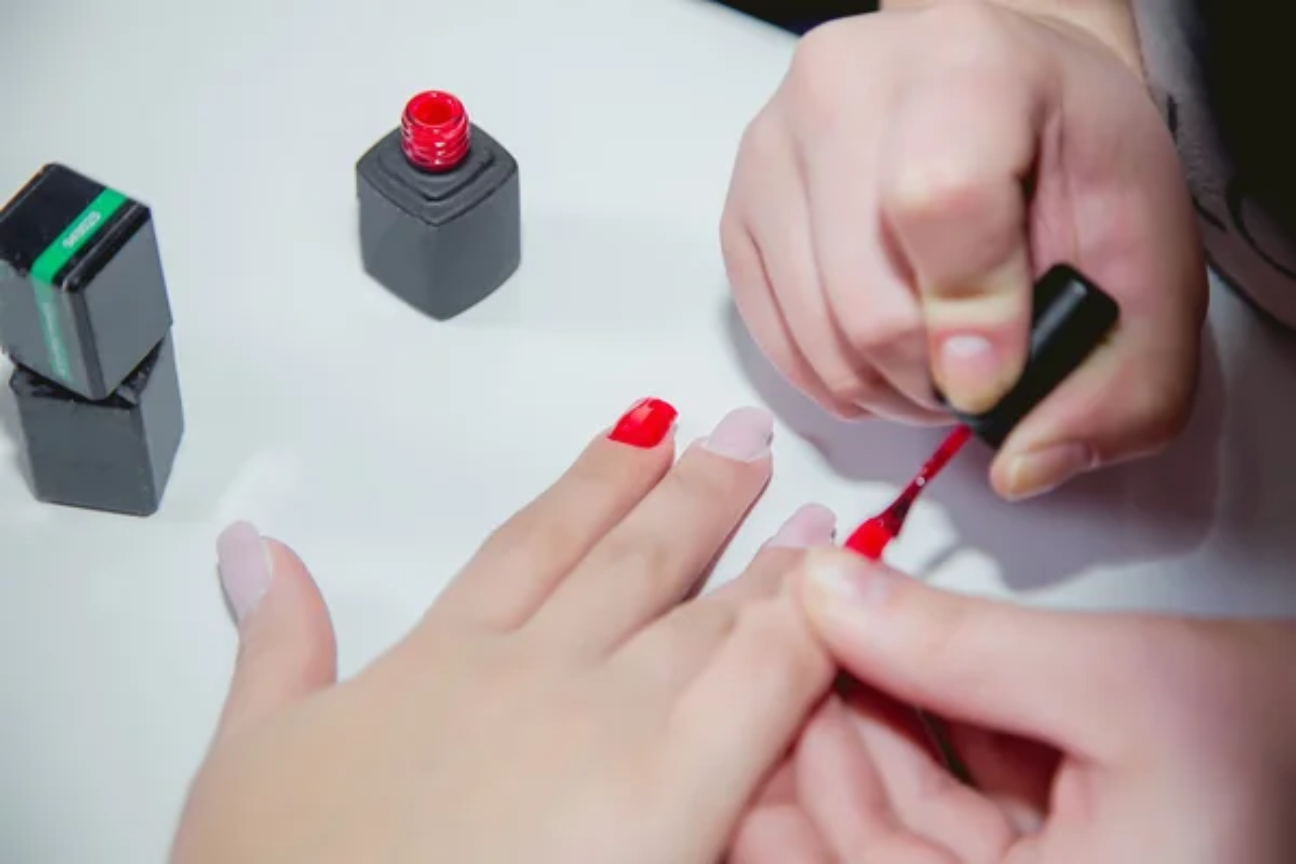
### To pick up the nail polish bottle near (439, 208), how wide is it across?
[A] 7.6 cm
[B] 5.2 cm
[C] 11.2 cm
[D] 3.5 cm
D

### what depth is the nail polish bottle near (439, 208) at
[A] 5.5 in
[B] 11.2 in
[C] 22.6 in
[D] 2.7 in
C

